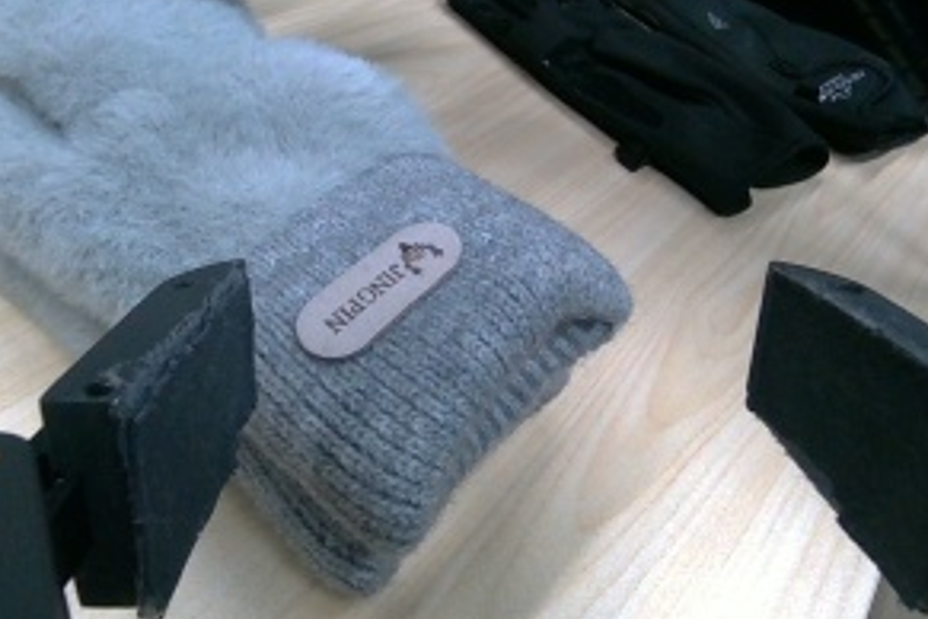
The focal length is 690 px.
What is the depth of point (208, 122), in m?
0.17
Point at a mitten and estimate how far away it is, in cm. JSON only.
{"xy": [170, 78], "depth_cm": 18.0}
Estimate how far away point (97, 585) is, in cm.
6.6
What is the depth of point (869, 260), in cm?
28.4
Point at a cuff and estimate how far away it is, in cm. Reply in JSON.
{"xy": [406, 291], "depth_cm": 14.2}
